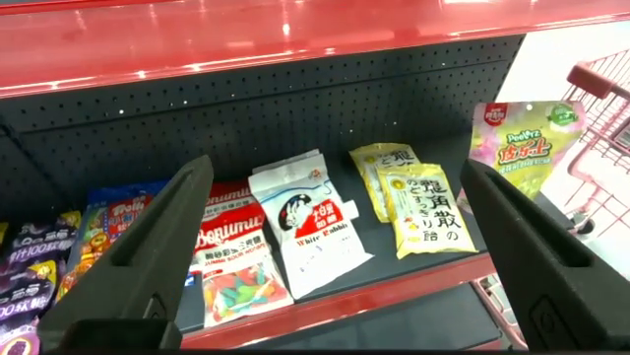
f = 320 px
Is the green-pink bag located at (521, 138) less than 200 millimetres from the camera?
no

1200 millimetres — is the white bag located at (310, 232) closer than that to the camera?
yes

How far away does the surface at (601, 90) sit from the point where this was shot in millimetres? Tell me briefly.
Roughly 504 millimetres from the viewpoint.

Find the distance between the green-pink bag located at (521, 138) and the white bag located at (310, 232). Measure in millimetres. Tell me briefly.
roughly 357 millimetres

At what distance from the camera does the surface at (279, 116) appear in millimetres? Tell me briefly.
584 millimetres or so.

